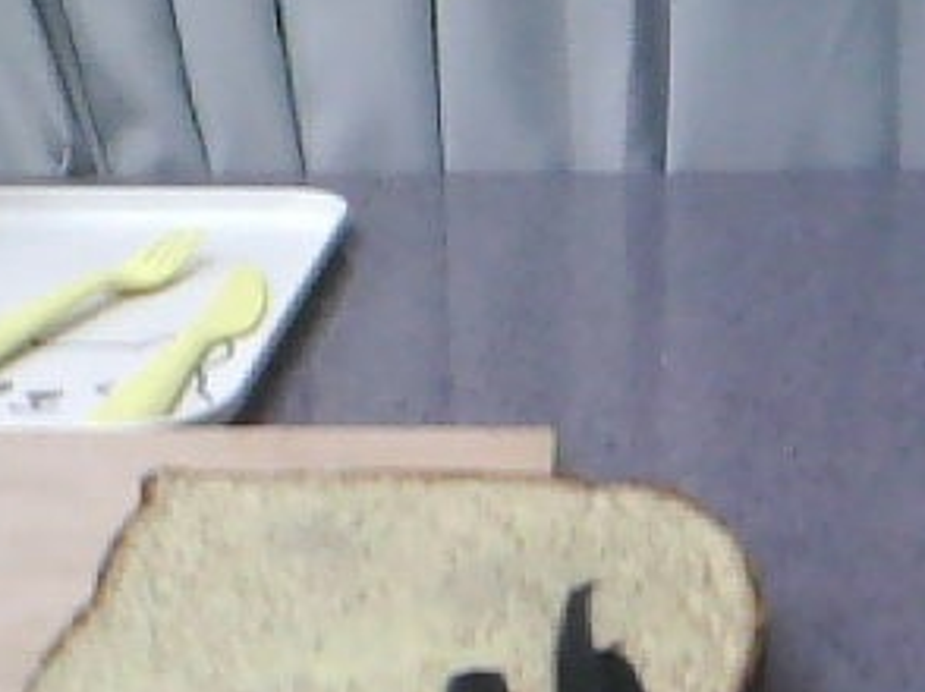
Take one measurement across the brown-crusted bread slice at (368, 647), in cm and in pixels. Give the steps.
True size ~ 14.0 cm
Edge pixels: (46, 659), (760, 633)
Apparent size = sqrt((760 - 46)**2 + (659 - 633)**2) = 714 px
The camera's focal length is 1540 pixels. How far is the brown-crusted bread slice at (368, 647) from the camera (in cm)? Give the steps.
Depth = focal length * true size / apparent size = 1540 * 14.0 / 714 = 30.2 cm
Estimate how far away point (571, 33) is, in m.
0.770
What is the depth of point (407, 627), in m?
0.312
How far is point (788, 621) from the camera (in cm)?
37.4
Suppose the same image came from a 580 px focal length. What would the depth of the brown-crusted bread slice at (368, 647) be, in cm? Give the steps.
Depth = focal length * true size / apparent size = 580 * 14.0 / 714 = 11.4 cm
